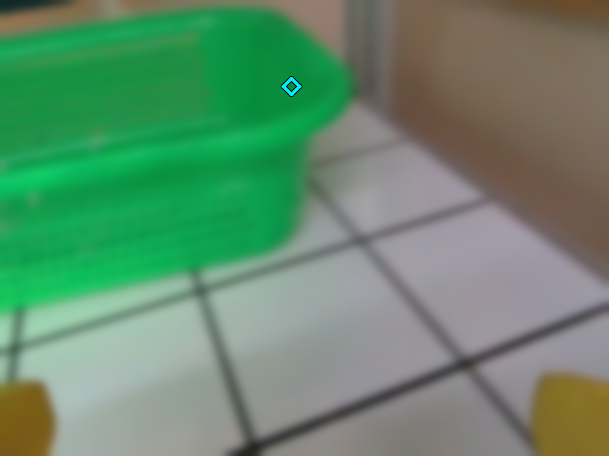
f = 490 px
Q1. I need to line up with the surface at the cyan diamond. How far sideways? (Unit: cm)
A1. 0.6 centimeters right

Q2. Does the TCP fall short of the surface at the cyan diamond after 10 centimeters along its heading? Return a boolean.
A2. true

